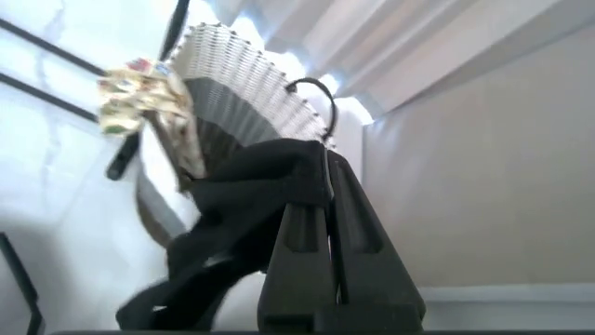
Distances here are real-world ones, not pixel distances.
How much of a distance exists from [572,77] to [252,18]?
42.49 inches

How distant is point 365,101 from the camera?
4.747ft

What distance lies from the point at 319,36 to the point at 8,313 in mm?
1219

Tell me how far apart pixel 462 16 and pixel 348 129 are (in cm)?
62.9

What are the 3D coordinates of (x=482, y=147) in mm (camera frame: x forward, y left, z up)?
(1003, -626, 69)

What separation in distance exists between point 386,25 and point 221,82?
0.689 metres

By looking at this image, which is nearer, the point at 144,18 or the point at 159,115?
the point at 159,115

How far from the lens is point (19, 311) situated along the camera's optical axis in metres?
0.629

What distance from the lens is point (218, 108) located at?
808mm

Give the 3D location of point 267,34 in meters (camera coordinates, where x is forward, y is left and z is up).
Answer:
(1.186, 0.120, 0.529)

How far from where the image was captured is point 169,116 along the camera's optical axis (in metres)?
0.473

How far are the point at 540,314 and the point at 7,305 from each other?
1.237 meters

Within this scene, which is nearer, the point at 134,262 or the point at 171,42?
the point at 171,42

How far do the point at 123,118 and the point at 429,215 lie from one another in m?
0.990

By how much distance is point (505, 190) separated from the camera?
35.43 inches

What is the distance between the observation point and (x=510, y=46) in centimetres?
104.4

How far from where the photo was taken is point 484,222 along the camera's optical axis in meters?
0.914

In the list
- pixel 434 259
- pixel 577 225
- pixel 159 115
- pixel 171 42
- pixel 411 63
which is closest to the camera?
pixel 159 115

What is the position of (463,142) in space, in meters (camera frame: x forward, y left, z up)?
(1.069, -0.596, 0.090)

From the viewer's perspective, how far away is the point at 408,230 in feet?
3.649

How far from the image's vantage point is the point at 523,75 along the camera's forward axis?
98.3 cm

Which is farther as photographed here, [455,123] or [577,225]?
[455,123]

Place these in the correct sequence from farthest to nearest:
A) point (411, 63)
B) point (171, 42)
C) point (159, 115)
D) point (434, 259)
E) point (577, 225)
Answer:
point (411, 63) → point (434, 259) → point (577, 225) → point (171, 42) → point (159, 115)
